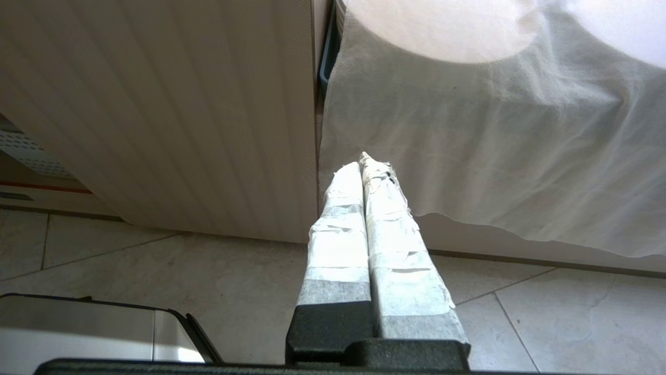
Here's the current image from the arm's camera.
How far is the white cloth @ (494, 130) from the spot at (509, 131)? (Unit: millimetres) 17
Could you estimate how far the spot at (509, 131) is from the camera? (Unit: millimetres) 369
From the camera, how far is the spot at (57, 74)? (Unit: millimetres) 350
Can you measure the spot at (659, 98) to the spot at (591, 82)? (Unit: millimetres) 65
